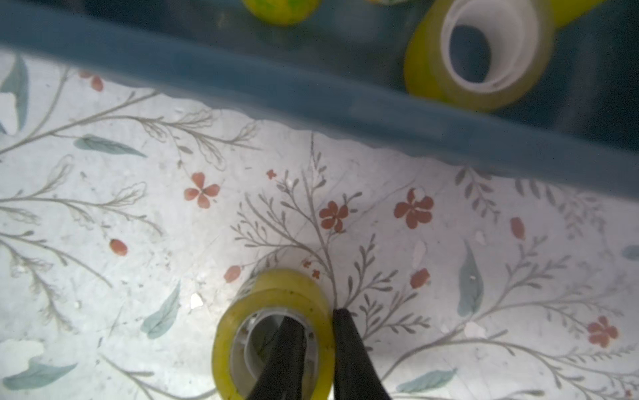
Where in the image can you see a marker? not in this picture
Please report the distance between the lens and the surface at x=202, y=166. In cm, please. 9.7
